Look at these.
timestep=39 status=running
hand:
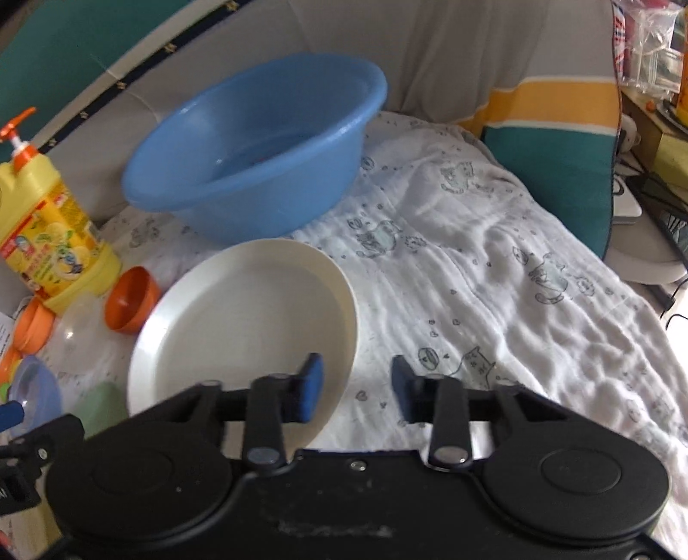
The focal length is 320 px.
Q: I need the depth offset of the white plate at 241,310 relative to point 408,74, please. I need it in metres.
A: -0.123 m
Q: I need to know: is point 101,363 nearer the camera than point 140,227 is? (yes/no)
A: Yes
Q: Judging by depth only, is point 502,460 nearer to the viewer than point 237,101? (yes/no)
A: Yes
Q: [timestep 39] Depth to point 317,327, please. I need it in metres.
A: 0.207 m
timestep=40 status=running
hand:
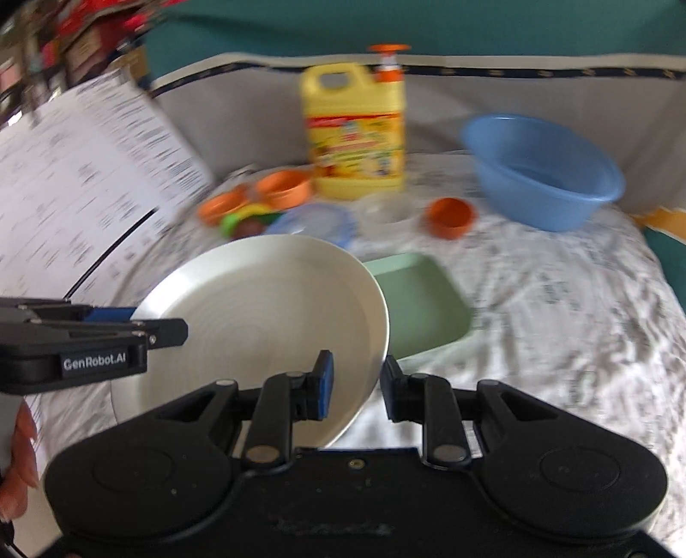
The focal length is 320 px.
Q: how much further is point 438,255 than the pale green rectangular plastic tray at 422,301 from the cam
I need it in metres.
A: 0.055 m
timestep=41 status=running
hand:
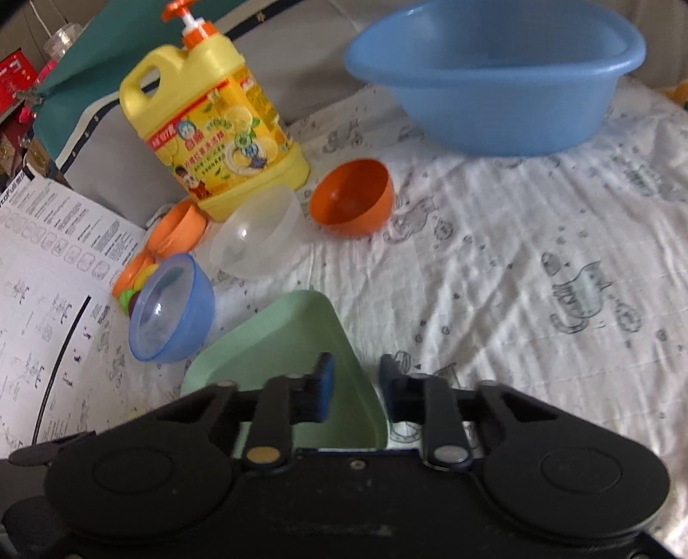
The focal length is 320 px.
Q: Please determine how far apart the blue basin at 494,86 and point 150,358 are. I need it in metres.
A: 0.307 m
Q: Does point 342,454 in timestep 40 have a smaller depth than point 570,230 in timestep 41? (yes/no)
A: Yes
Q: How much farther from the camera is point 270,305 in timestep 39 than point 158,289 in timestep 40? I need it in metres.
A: 0.042 m
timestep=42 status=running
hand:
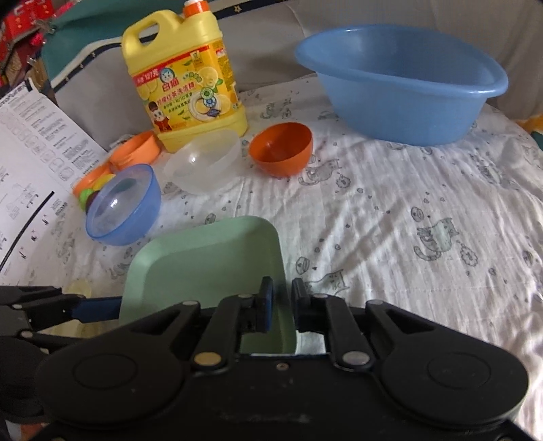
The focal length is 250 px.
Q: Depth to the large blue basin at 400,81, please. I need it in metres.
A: 0.168 m
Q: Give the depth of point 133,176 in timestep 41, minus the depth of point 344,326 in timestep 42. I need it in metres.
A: 0.434 m
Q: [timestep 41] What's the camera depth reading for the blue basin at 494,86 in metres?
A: 0.144 m
